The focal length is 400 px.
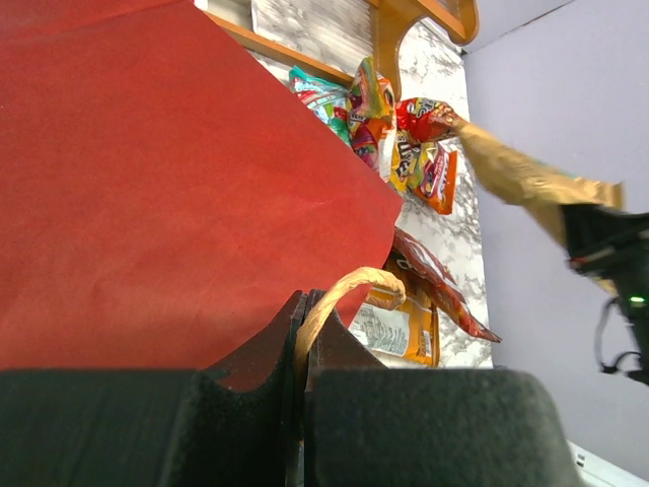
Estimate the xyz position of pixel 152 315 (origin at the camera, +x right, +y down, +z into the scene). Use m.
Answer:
(-0.073, 0.028, 0.165)

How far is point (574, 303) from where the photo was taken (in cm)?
77.1

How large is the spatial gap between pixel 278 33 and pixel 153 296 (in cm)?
45.4

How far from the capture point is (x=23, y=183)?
160 millimetres

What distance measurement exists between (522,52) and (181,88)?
35.75 inches

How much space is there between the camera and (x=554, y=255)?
798 mm

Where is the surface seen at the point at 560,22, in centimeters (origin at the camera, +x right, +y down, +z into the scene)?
(48.5, -47.3, 82.2)

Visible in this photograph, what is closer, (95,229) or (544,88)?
(95,229)

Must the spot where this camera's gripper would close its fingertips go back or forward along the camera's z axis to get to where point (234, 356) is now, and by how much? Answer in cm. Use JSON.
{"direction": "back", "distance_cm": 6.4}

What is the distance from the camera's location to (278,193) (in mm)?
223

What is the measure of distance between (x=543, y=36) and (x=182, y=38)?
0.897 meters

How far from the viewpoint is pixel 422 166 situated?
26.72 inches

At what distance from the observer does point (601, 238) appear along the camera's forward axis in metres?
0.399

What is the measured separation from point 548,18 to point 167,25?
36.07 inches

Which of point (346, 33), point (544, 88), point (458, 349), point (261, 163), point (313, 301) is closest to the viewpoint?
point (313, 301)

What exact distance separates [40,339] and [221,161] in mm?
115

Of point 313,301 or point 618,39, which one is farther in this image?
point 618,39

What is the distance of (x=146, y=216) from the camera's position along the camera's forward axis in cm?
18.1

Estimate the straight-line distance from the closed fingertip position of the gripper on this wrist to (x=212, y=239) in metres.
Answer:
0.069

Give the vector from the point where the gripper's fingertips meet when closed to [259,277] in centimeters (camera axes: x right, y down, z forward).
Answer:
(-2.6, -0.5, 4.3)

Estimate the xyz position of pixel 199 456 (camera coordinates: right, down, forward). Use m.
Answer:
(-0.011, 0.018, 0.034)

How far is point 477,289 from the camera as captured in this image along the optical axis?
82.5 cm

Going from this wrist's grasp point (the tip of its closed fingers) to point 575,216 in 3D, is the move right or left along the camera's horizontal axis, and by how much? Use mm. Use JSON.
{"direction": "right", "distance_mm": 273}

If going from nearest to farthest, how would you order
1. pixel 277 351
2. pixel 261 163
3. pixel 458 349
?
pixel 277 351 < pixel 261 163 < pixel 458 349

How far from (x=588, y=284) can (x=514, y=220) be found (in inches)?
7.48

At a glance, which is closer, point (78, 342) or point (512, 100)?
point (78, 342)

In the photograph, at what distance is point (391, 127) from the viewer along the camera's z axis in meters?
0.510
